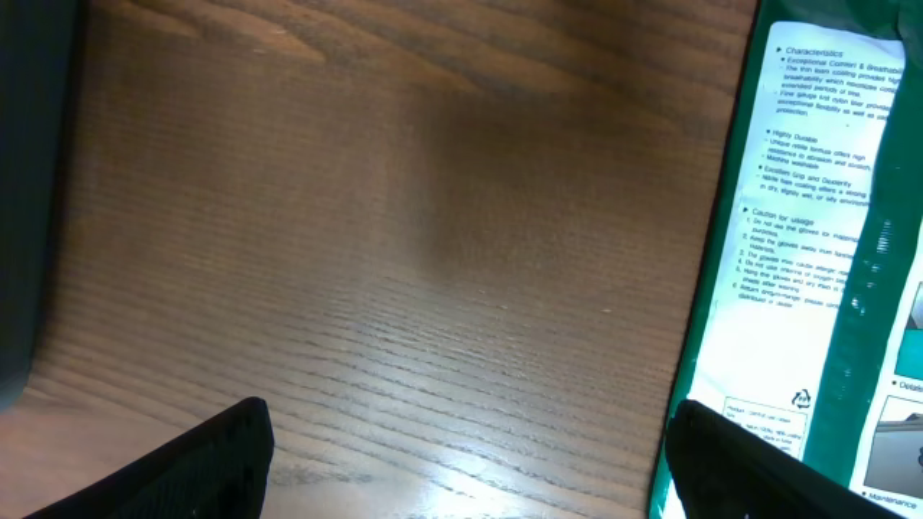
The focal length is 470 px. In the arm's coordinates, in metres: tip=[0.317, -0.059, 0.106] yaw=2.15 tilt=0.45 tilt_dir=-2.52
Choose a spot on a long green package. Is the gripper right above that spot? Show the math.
Long green package: at (802, 361)
Spot straight below the gripper: (468, 334)
Offset right in the image ≈ 0.139 m
Offset up in the image ≈ -0.007 m
Image right, in the arm's axes = (cos(yaw), sin(yaw)) = (cos(2.15), sin(2.15)) = (-0.547, 0.837)
Image up, in the arm's axes = (-sin(yaw), cos(yaw)) = (-0.837, -0.547)
Move = offset right * image right + offset up * image up = 0.139 * (-0.547, 0.837) + (-0.007) * (-0.837, -0.547) = (-0.070, 0.120) m
Target = tip + move = (0.317, -0.059) + (-0.070, 0.120) = (0.247, 0.061) m
Length of the move = sqrt((-0.070)^2 + 0.120^2) = 0.139 m
Lined up (within 0.02 m)? 0.139 >= 0.02, so no
